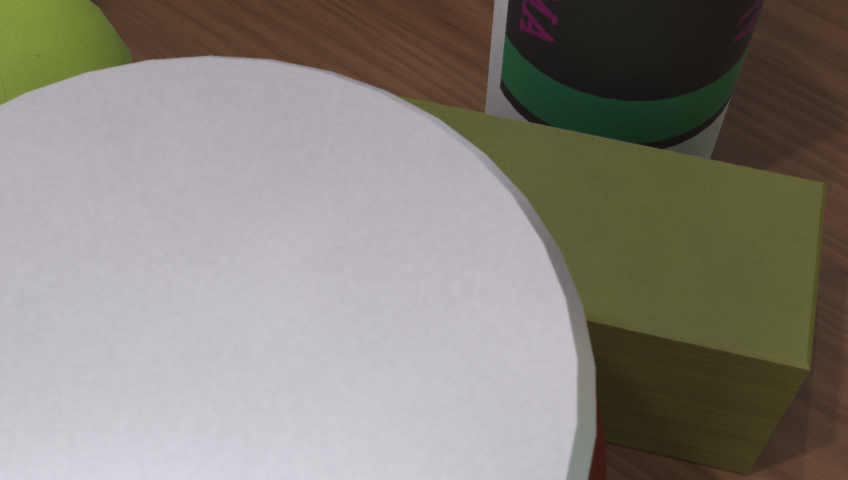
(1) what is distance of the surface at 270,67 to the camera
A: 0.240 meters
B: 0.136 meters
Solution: B
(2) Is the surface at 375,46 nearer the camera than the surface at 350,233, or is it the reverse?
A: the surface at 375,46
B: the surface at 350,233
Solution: B
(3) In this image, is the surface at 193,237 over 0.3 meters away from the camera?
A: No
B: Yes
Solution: A
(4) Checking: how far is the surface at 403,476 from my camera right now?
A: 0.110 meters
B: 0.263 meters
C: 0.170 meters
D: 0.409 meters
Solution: A
